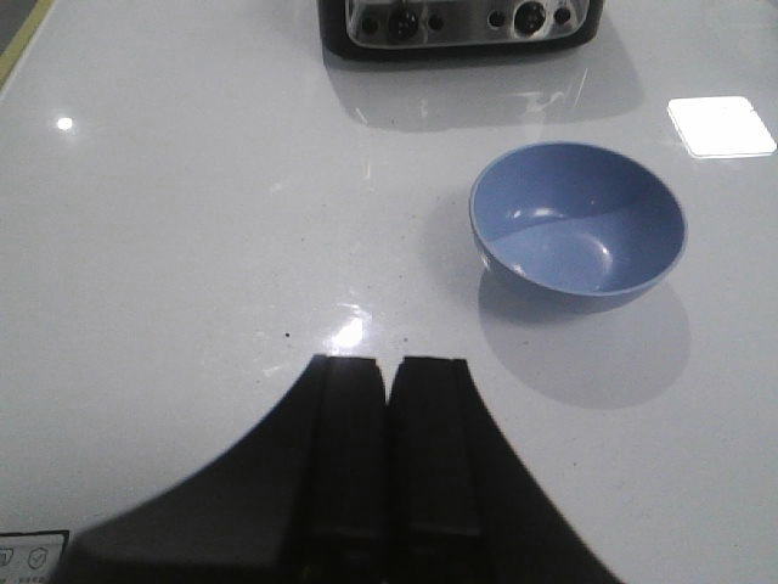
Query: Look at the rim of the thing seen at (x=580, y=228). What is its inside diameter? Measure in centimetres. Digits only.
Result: 12.9
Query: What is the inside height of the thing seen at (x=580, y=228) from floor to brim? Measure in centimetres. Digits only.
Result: 5.4
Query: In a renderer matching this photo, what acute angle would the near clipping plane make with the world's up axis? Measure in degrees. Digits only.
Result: 54
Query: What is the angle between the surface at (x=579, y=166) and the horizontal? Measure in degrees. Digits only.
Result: 65
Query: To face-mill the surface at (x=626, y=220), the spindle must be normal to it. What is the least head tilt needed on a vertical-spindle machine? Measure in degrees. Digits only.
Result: 58
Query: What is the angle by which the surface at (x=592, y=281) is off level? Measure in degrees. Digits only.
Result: 5
